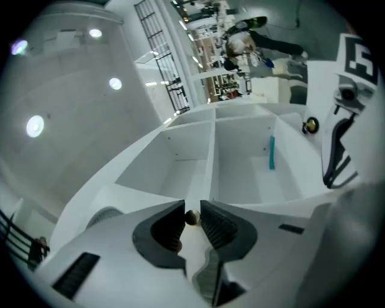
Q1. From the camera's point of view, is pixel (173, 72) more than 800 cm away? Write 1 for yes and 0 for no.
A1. 0

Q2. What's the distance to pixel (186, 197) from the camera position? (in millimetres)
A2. about 424 mm

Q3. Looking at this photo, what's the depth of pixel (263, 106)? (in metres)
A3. about 0.534 m

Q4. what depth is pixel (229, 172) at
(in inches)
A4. about 18.3 in

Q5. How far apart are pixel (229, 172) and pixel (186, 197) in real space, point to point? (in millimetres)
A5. about 261 mm

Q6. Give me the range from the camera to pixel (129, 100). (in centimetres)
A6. about 378.9 cm

